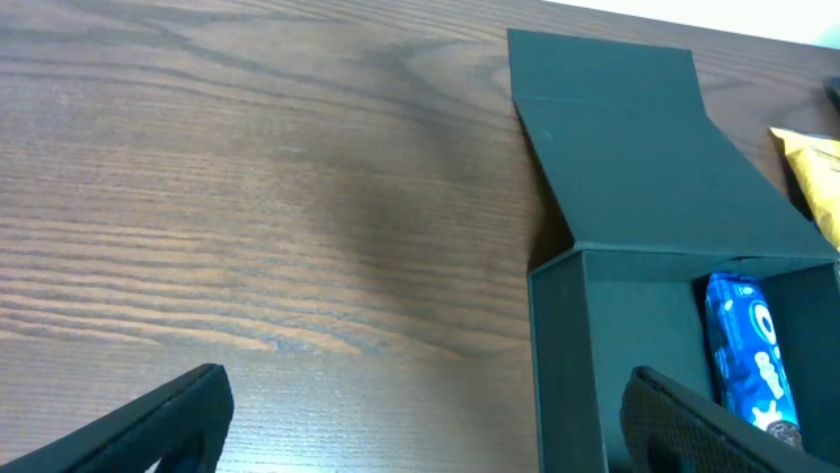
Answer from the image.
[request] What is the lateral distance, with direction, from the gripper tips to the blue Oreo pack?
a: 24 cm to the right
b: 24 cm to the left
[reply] a
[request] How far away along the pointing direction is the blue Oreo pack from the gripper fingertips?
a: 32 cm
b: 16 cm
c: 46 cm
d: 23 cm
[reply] b
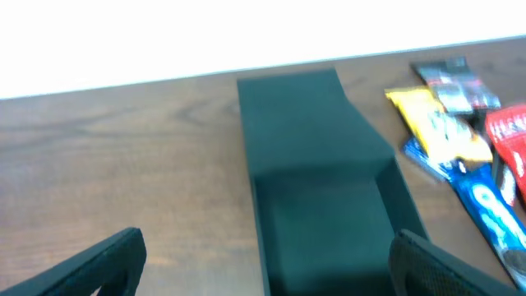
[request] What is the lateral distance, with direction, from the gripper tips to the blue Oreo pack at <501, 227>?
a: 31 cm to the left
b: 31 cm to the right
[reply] b
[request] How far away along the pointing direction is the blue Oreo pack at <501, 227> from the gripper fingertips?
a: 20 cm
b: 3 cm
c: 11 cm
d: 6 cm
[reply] a
